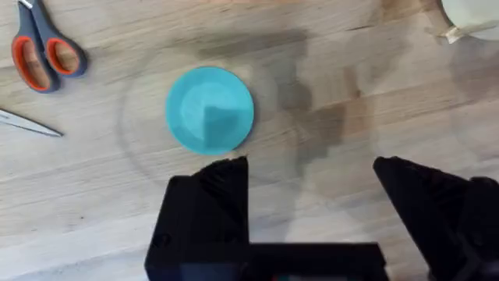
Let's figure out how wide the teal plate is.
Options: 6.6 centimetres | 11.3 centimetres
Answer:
11.3 centimetres
